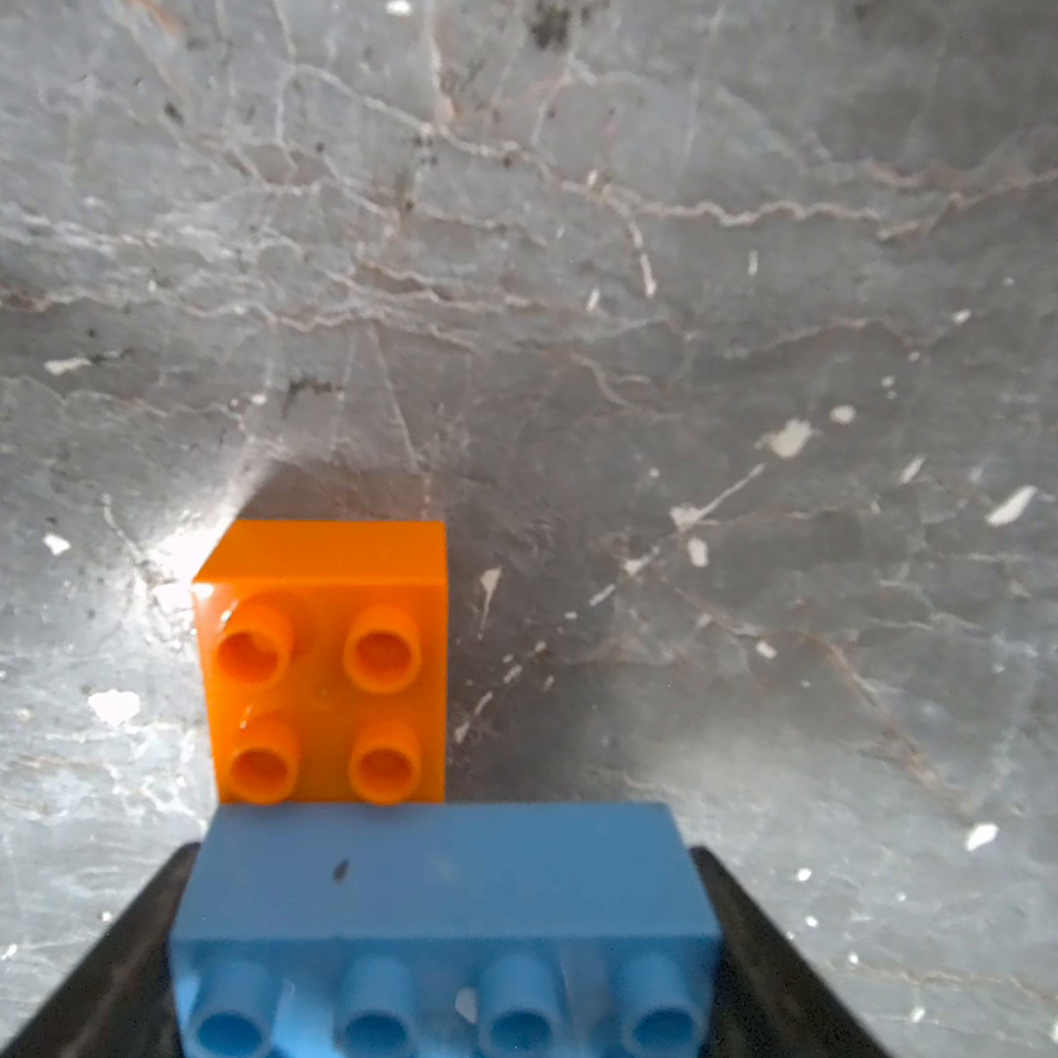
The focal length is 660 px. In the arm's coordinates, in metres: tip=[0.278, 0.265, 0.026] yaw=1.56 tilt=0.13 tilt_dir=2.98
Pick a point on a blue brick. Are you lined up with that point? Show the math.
Blue brick: pixel (440, 888)
Where the gripper would land: (458, 878)
Error right in the picture ≈ -0.003 m
Error up in the picture ≈ 0.015 m
Picture right, in the arm's axes = (cos(yaw), sin(yaw)) = (cos(1.56), sin(1.56)) = (0.011, 1.000)
Picture up, in the arm's axes = (-sin(yaw), cos(yaw)) = (-1.000, 0.011)
Move = error right × picture right + error up × picture up = -0.003 × (0.011, 1.000) + 0.015 × (-1.000, 0.011) = (-0.015, -0.003) m
Goal = tip + move = (0.278, 0.265) + (-0.015, -0.003) = (0.263, 0.262) m
Distance to move = √((-0.015)² + (-0.003)²) = 0.015 m
Lined up (within 0.02 m)? 0.015 < 0.02, so yes
